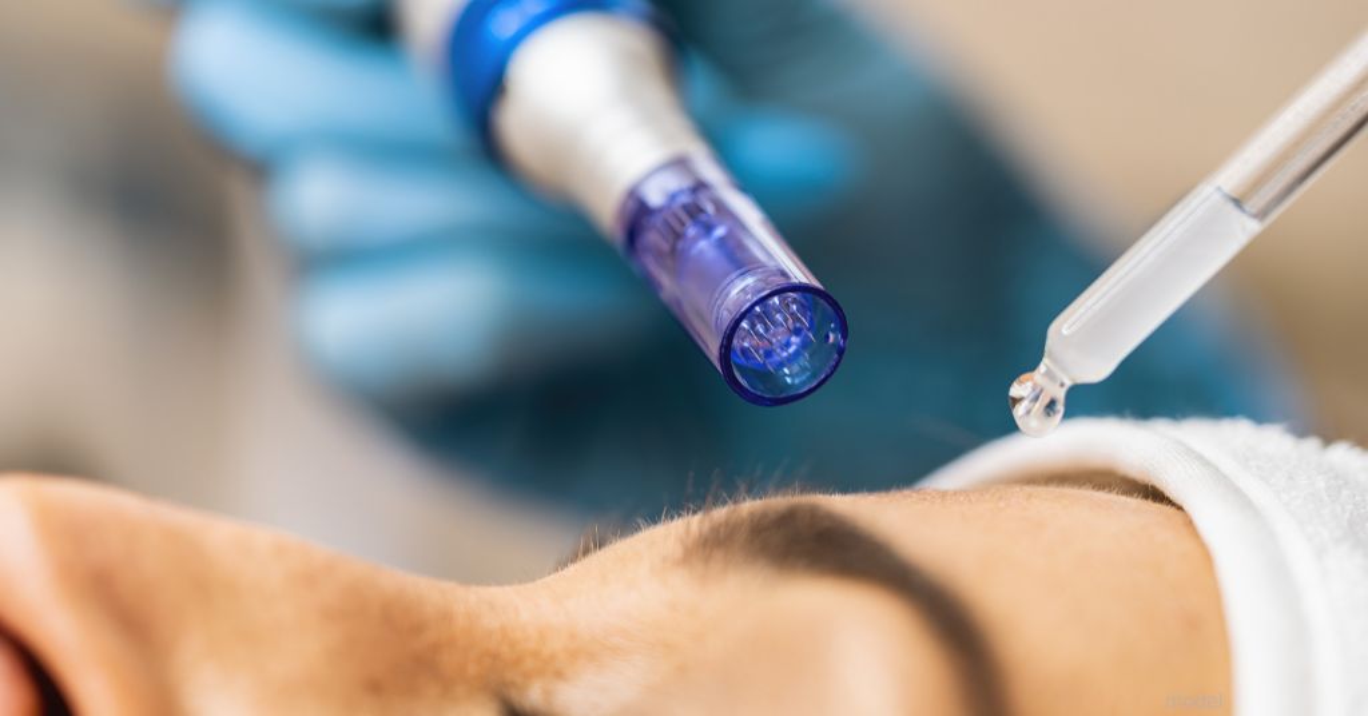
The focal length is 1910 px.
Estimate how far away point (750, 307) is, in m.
0.173
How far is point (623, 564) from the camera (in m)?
0.183
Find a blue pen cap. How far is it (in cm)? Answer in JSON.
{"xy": [732, 281], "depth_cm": 18.1}
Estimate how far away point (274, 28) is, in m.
0.265
